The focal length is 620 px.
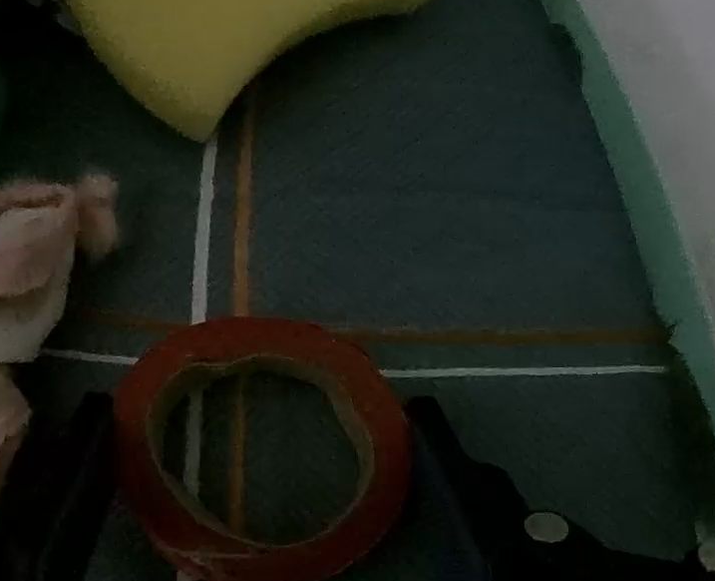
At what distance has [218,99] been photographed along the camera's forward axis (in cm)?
13.6

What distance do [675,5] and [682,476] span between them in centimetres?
16.8

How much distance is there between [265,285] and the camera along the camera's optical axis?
14.4 centimetres

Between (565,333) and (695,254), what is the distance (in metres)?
0.048

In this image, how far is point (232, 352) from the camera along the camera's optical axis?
11.8 centimetres

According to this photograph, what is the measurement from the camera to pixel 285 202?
154mm

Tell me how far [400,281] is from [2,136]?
0.406ft

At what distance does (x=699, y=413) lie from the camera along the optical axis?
0.123 meters

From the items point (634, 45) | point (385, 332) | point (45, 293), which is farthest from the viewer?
point (634, 45)

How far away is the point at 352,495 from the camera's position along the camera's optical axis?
0.127 meters

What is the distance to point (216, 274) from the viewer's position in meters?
0.144

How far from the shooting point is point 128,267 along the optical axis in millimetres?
144

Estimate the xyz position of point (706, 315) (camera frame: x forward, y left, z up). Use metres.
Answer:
(0.117, -0.076, -0.007)

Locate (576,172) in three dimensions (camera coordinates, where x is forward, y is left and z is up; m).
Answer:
(0.163, -0.062, 0.032)

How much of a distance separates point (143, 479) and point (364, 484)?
0.133ft

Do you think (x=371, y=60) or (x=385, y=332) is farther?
(x=371, y=60)

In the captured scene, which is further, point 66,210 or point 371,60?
point 371,60

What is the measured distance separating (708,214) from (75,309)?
0.174 meters

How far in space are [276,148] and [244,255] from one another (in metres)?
0.033

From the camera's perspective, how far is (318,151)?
16.0 cm

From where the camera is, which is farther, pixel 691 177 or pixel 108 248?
pixel 691 177

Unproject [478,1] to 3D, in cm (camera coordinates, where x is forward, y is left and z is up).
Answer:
(19.0, -4.4, 9.6)

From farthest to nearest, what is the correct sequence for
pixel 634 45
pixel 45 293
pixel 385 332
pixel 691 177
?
pixel 634 45 > pixel 691 177 > pixel 385 332 > pixel 45 293
